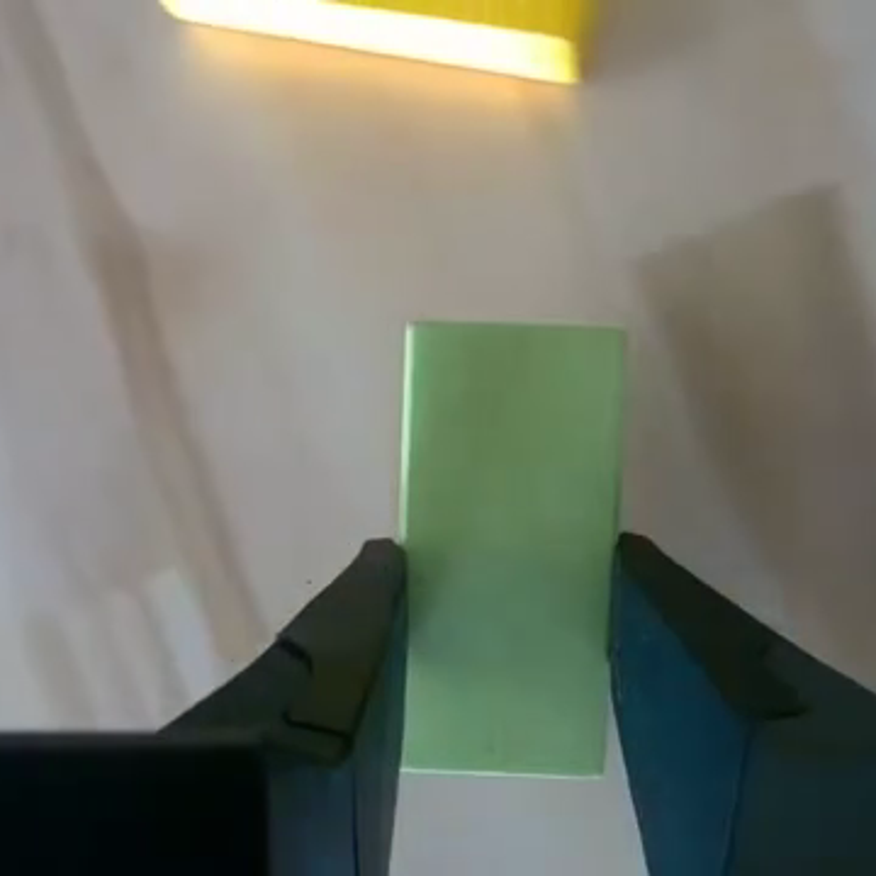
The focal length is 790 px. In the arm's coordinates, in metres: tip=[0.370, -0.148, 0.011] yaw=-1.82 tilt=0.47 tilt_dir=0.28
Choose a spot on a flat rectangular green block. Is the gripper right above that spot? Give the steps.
Flat rectangular green block: pixel (517, 439)
Going straight down, the gripper lands at: (507, 582)
Error right in the image ~ 0.002 m
Error up in the image ~ 0.019 m
Image right, in the arm's axes = (cos(yaw), sin(yaw)) = (cos(-1.82), sin(-1.82)) = (-0.247, -0.969)
Image up, in the arm's axes = (-sin(yaw), cos(yaw)) = (0.969, -0.247)
Move = error right * image right + error up * image up = 0.002 * (-0.247, -0.969) + 0.019 * (0.969, -0.247) = (0.018, -0.007) m
Goal = tip + move = (0.370, -0.148) + (0.018, -0.007) = (0.388, -0.155) m
Length of the move = sqrt(0.018**2 + (-0.007)**2) = 0.019 m
Lined up (within 0.02 m)? 0.019 < 0.02, so yes
